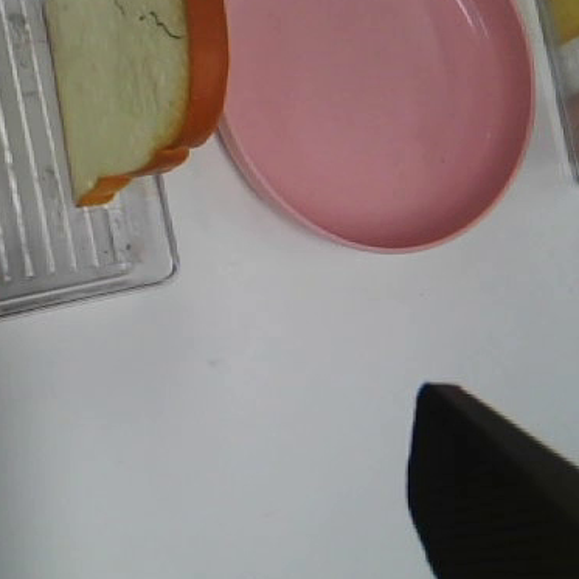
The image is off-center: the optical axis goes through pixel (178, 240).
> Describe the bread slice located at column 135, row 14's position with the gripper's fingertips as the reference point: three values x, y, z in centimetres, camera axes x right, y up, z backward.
(-1.7, 12.2, -18.5)
